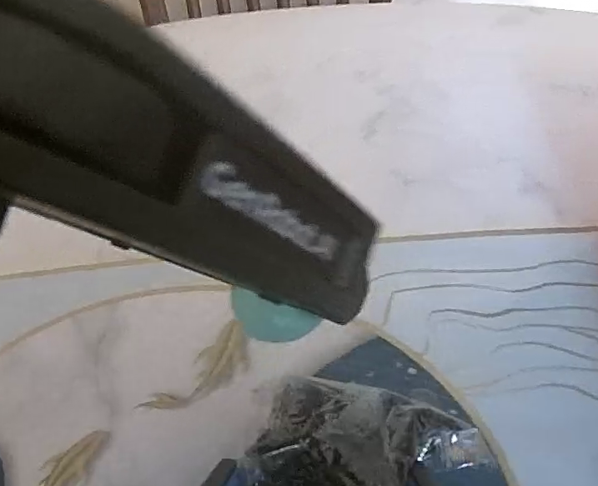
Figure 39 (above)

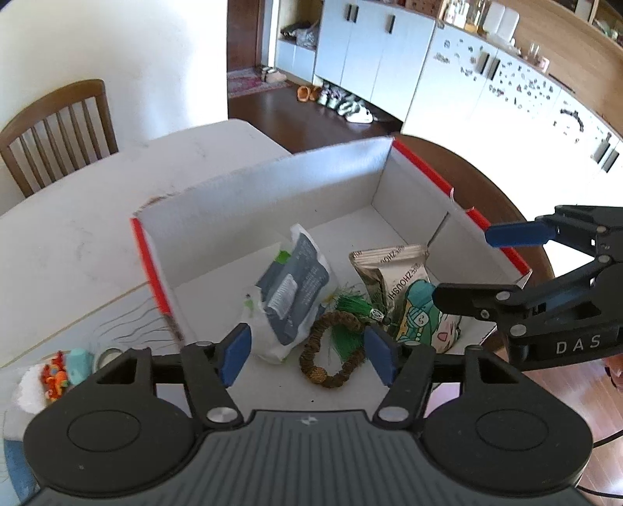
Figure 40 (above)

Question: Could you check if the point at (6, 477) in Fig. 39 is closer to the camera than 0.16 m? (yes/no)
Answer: No.

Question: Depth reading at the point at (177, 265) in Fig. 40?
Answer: Looks like 0.256 m.

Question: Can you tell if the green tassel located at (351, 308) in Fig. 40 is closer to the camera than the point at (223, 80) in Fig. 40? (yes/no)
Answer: Yes.

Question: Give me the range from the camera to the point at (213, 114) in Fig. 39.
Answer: The depth is 0.080 m.

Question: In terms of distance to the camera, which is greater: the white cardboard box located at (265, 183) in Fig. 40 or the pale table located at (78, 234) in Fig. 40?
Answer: That's the pale table.

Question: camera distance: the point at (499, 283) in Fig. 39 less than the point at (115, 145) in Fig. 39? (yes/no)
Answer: No.

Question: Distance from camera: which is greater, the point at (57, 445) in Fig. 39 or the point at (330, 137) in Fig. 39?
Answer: The farther one is the point at (330, 137) in Fig. 39.

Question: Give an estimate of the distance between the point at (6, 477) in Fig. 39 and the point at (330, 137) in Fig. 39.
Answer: That's roughly 0.240 m.

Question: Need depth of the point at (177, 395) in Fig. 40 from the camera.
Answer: Depth: 0.217 m.

